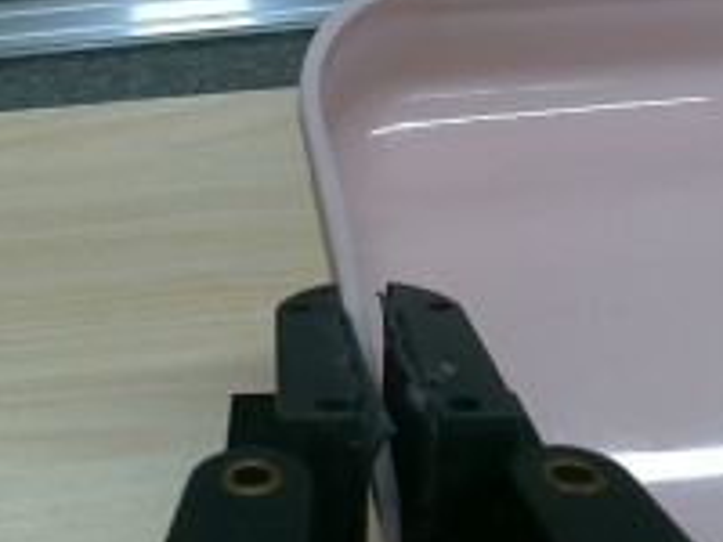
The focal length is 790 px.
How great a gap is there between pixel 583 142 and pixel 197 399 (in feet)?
0.394

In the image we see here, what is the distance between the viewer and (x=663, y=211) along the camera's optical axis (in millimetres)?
185

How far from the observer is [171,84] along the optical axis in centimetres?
101.7

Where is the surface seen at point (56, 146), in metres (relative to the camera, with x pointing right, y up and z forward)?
(-0.097, 0.040, 0.244)

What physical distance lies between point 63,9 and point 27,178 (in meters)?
0.888

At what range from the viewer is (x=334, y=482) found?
78mm

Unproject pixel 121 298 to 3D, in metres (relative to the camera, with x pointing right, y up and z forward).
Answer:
(-0.070, -0.008, 0.224)

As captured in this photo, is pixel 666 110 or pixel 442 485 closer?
pixel 442 485

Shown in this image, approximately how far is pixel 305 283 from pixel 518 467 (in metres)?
0.165

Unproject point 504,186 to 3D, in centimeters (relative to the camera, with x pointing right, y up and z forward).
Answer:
(3.2, 1.9, 18.1)

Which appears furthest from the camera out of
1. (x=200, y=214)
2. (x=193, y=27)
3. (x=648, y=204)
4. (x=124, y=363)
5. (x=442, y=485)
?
(x=193, y=27)

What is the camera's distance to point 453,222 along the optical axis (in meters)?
0.177

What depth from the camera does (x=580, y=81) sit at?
0.189m

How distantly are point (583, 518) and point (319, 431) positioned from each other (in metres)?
0.026

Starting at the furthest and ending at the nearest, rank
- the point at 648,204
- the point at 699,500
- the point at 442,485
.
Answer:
the point at 648,204
the point at 699,500
the point at 442,485

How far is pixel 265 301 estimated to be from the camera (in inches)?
9.06

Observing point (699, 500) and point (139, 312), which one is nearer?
point (699, 500)

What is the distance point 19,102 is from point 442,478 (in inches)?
40.31

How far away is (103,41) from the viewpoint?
1013mm

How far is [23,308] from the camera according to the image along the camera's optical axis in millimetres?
219

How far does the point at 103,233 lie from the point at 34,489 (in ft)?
0.254

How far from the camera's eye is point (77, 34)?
100.1 cm

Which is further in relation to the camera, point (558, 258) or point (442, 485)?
point (558, 258)
